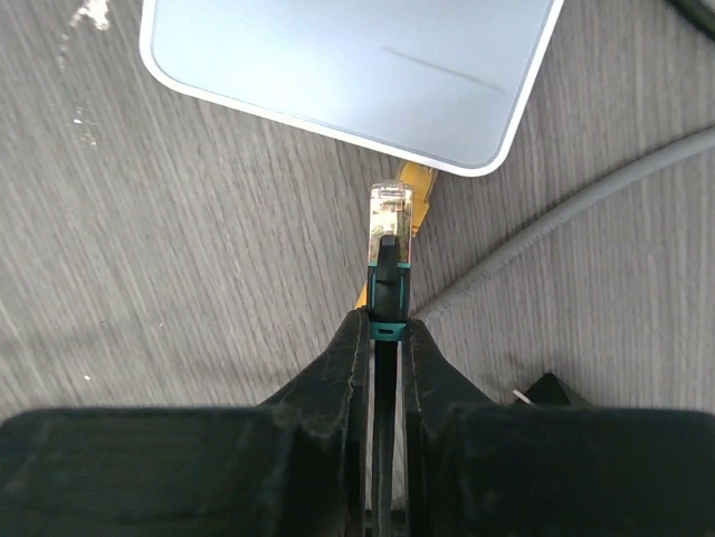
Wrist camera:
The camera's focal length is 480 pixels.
(1) Say which is nearer to the lens: the spot at pixel <693, 347> or the spot at pixel <701, 48>.
(A) the spot at pixel <701, 48>
(B) the spot at pixel <693, 347>
Solution: (A) the spot at pixel <701, 48>
(2) What is the Euclidean distance between the spot at pixel <129, 154> and the spot at pixel <190, 256>?
(A) 0.9 inches
(B) 1.5 inches
(C) 2.7 inches
Solution: (B) 1.5 inches
(3) From the spot at pixel <26, 109>, how far is the spot at pixel <693, 347>?
(A) 9.9 inches
(B) 18.5 inches
(C) 5.3 inches
Solution: (A) 9.9 inches
(4) the depth at the spot at pixel <245, 378>?
(A) 7.6 inches
(B) 16.1 inches
(C) 34.5 inches
(D) 3.5 inches
Solution: (A) 7.6 inches
(5) What is the true 3D distance from the spot at pixel <701, 48> to the spot at pixel <436, 270>?
(A) 2.6 inches
(B) 4.4 inches
(C) 1.5 inches
(D) 0.9 inches
Solution: (B) 4.4 inches
